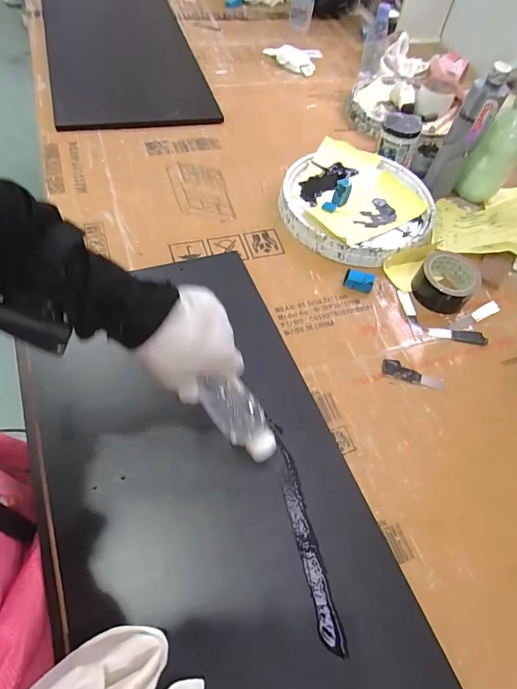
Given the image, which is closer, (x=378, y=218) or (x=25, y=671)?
(x=25, y=671)

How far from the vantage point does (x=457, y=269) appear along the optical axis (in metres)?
0.666

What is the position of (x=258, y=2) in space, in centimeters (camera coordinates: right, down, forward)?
(0.2, -98.8, 121.2)

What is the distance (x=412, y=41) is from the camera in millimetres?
1134

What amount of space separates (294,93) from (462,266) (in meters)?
0.648

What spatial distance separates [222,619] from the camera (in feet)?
1.295

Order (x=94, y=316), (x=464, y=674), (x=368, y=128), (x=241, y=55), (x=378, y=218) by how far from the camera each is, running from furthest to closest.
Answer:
(x=241, y=55) > (x=368, y=128) > (x=378, y=218) > (x=464, y=674) > (x=94, y=316)

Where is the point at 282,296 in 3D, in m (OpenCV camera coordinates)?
(0.040, -0.076, 0.655)

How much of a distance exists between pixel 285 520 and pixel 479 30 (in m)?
1.397

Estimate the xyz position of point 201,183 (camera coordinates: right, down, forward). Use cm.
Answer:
(-11.0, -31.3, 80.0)

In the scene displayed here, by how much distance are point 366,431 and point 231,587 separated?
0.856 ft

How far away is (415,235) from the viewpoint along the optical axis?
0.715 metres

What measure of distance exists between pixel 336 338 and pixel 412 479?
0.772 ft

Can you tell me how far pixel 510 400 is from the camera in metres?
0.576

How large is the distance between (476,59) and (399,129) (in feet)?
2.074

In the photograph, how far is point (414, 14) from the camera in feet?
3.612

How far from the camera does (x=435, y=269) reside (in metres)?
0.678

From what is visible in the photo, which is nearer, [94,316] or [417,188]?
[94,316]

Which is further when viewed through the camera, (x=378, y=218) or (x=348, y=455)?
(x=378, y=218)

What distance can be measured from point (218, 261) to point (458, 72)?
78.3 centimetres

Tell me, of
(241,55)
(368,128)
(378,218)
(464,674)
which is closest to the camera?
(464,674)

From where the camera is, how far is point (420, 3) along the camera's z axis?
109.0cm

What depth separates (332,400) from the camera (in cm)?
55.9
